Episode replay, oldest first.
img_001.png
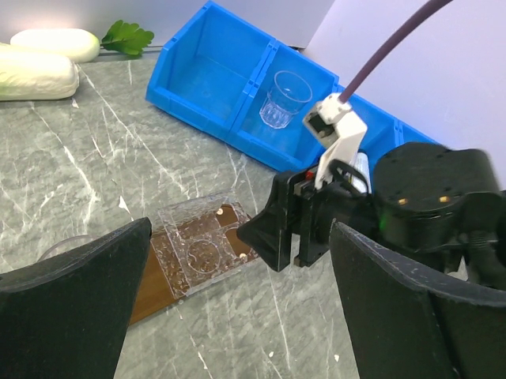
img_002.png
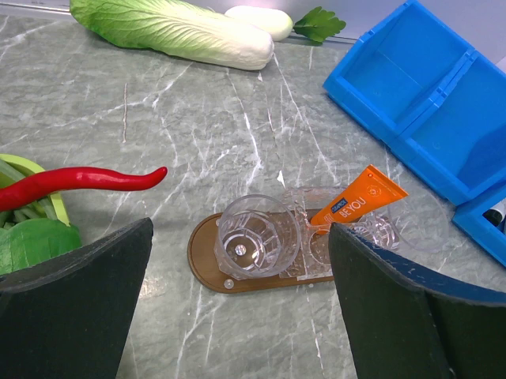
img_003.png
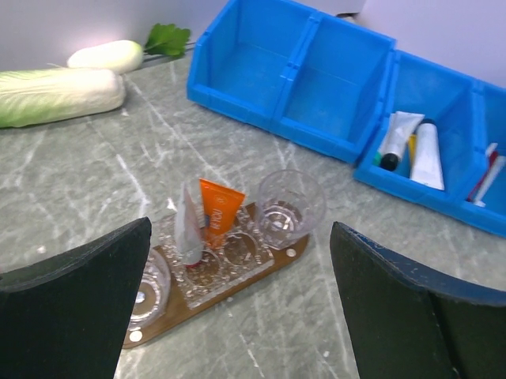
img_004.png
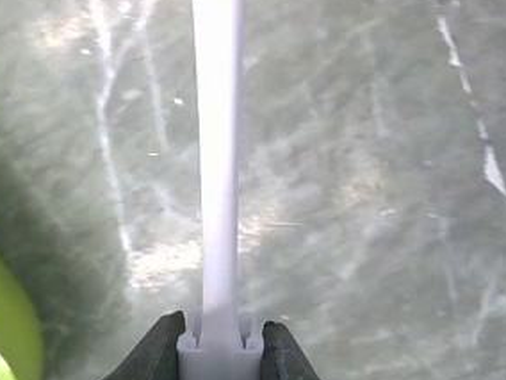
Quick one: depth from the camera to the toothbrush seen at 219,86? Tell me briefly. Estimated at 111 mm.
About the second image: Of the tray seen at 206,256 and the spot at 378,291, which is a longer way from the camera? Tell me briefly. The tray seen at 206,256 is more distant.
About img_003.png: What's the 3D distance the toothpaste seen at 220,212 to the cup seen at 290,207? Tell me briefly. My estimate is 163 mm.
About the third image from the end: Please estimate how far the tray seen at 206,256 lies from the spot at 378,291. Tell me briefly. Straight line: 301 mm.
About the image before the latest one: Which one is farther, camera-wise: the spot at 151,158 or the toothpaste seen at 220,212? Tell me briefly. The spot at 151,158 is deeper.
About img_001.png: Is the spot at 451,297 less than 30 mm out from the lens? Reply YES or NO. NO
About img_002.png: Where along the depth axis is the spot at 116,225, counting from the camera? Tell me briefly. 385 mm, roughly.
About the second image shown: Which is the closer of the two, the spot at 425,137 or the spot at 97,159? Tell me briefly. Going with the spot at 97,159.
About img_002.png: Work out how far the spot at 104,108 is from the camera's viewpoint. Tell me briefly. Maybe 443 mm.
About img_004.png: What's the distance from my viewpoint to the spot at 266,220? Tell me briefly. 351 mm, roughly.
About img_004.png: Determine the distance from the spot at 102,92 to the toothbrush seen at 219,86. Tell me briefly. roughly 246 mm
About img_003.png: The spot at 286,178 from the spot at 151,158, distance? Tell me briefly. I get 221 mm.
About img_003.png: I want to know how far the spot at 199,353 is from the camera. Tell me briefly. I'd estimate 377 mm.
